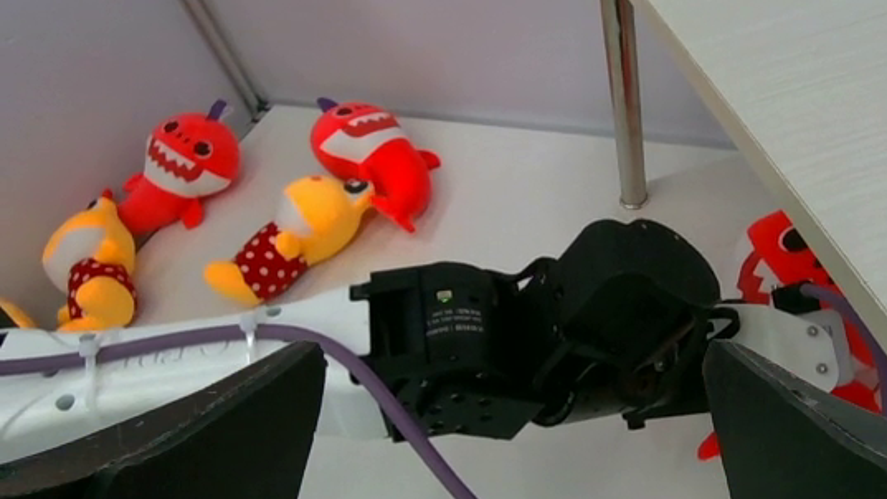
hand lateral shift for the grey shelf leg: Right 7.4cm.
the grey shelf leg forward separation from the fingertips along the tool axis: 38.4cm.
